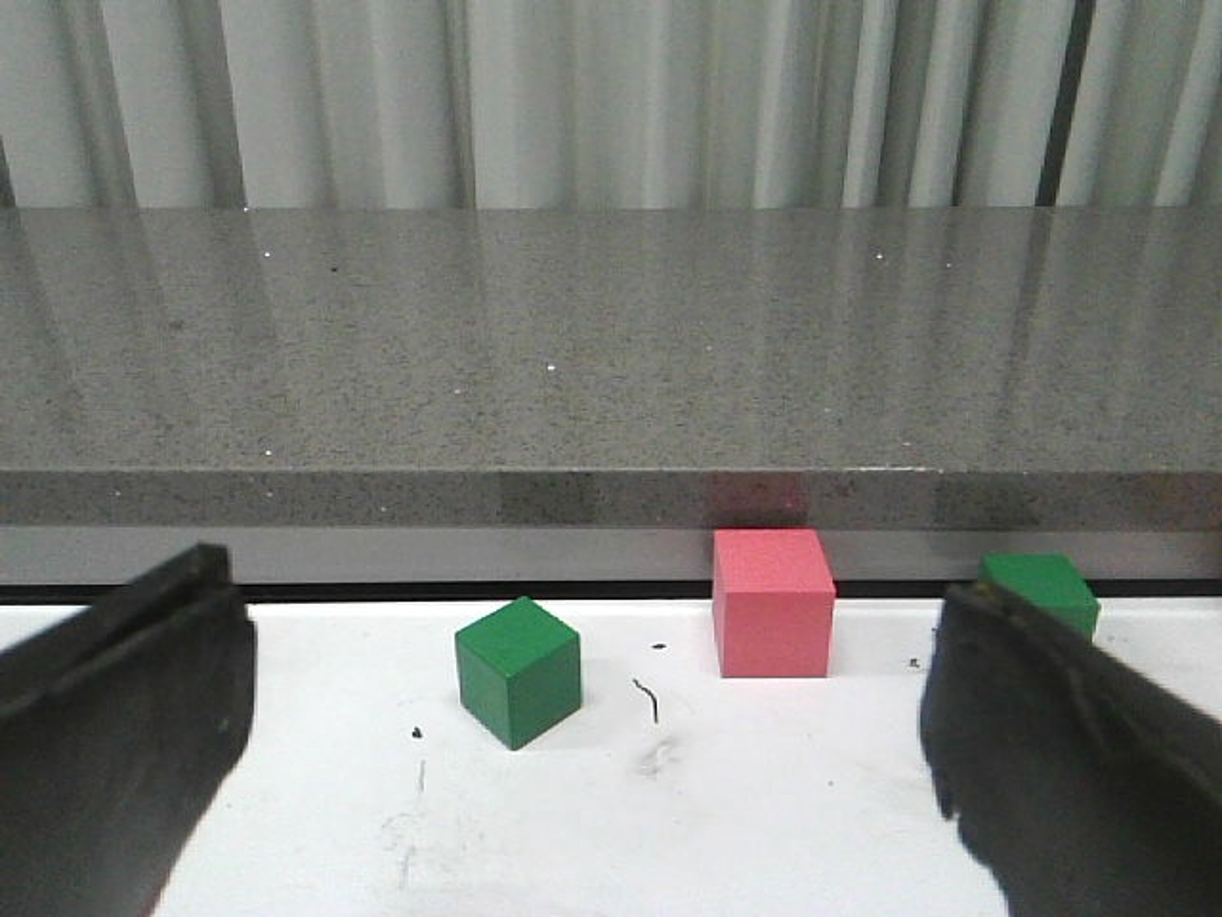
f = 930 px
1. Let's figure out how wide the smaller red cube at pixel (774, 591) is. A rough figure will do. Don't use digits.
six centimetres
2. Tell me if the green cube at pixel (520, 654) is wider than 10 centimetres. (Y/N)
N
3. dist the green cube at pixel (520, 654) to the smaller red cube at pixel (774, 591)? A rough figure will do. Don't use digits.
fourteen centimetres
